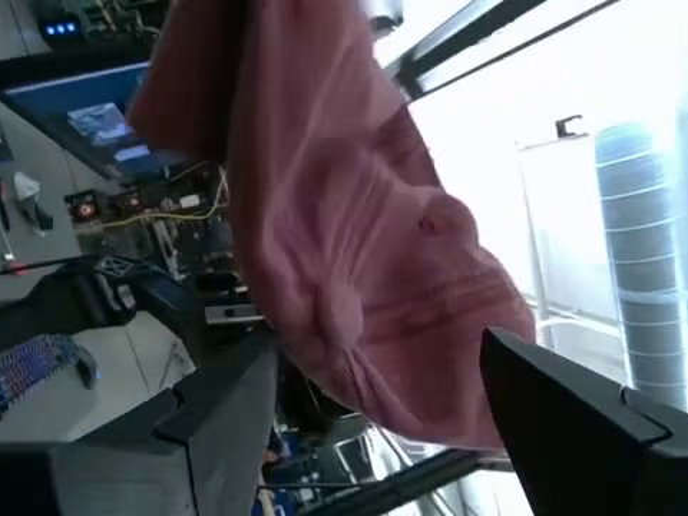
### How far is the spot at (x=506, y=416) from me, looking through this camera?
Roughly 0.09 metres.

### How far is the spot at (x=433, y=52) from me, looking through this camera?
Roughly 1.78 metres.

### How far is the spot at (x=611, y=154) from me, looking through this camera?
Roughly 1.59 metres.

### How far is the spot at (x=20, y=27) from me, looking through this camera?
Roughly 4.78 metres.

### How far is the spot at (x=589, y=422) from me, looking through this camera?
Roughly 0.07 metres.

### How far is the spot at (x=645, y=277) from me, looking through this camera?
Roughly 1.62 metres.

